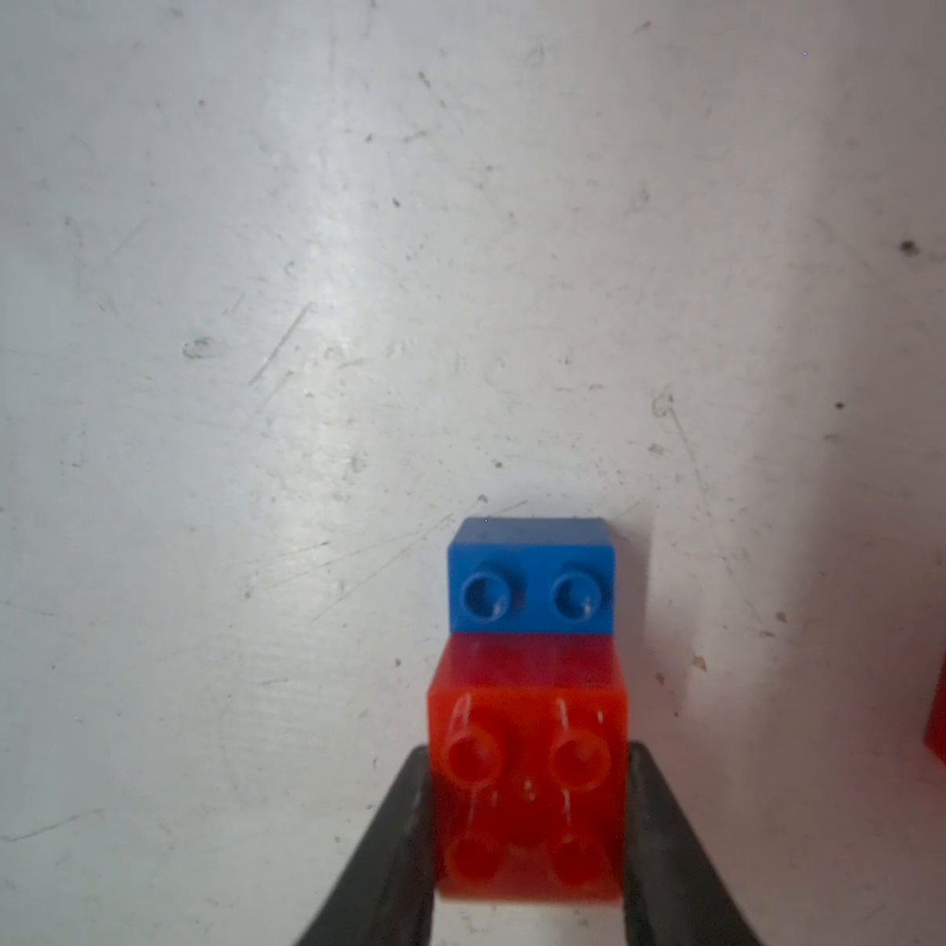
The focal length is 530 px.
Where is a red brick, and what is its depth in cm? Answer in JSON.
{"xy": [527, 787], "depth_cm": 8.4}
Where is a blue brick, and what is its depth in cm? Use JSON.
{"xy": [532, 581], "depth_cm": 10.0}
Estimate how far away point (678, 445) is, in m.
0.117
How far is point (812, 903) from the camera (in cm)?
13.4
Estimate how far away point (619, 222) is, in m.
0.110
